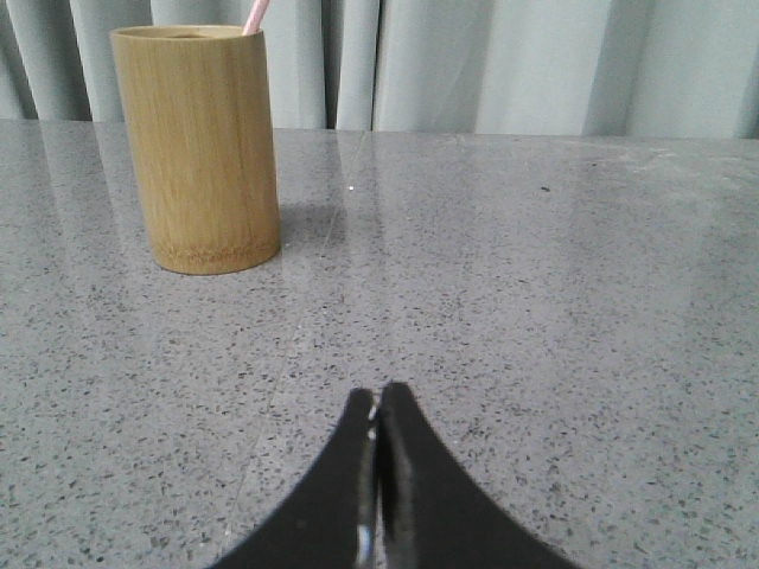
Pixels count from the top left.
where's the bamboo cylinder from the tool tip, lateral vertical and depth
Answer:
I'd say 3.7 inches to the left, 0.9 inches up and 8.2 inches forward.
